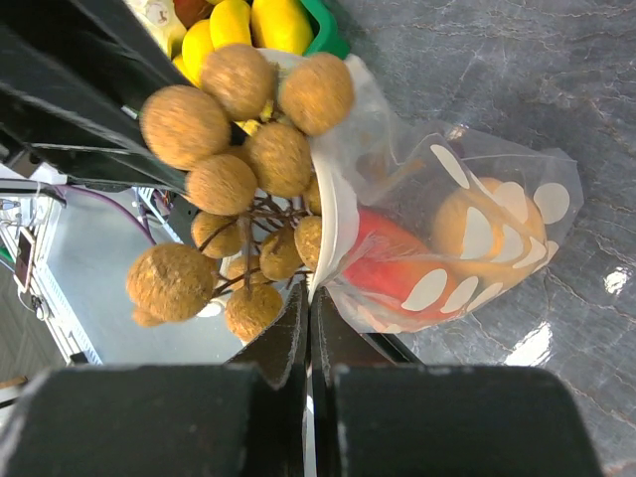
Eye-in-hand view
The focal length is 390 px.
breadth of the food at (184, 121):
2.7 cm
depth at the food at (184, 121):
12.4 cm
